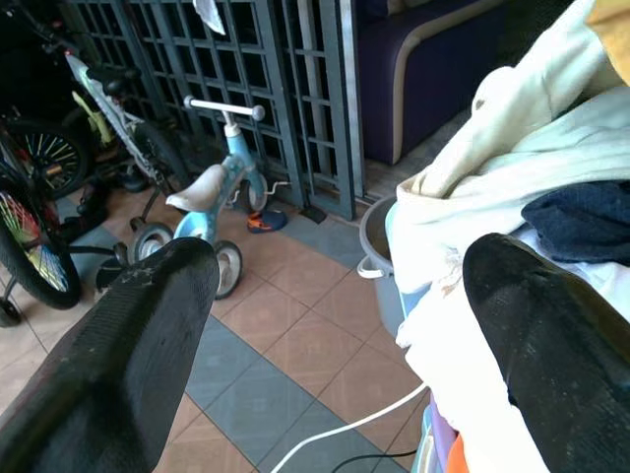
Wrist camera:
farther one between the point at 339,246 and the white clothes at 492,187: The point at 339,246.
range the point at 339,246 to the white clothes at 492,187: 1.01m.
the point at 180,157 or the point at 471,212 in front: The point at 471,212.
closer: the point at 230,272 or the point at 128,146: The point at 230,272.
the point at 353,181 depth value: 1.31m.
